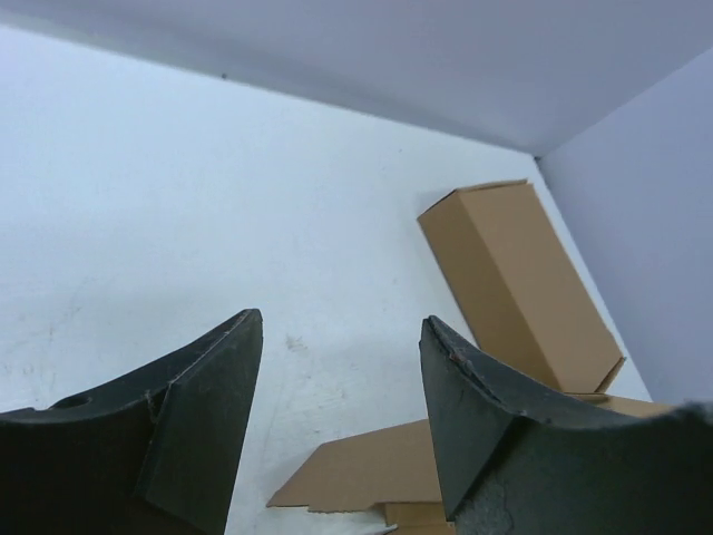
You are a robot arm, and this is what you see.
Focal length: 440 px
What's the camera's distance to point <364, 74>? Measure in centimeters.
50.3
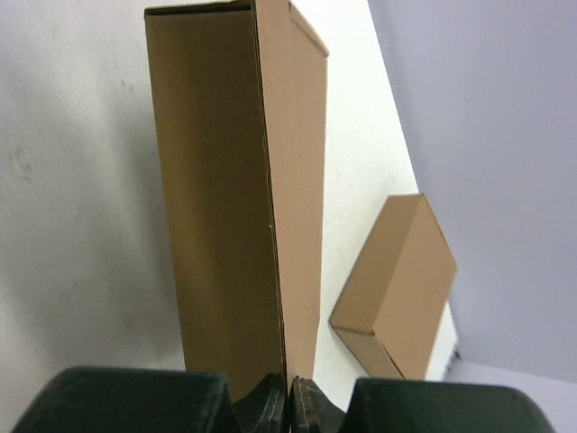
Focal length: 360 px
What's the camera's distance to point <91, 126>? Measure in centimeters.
27.0
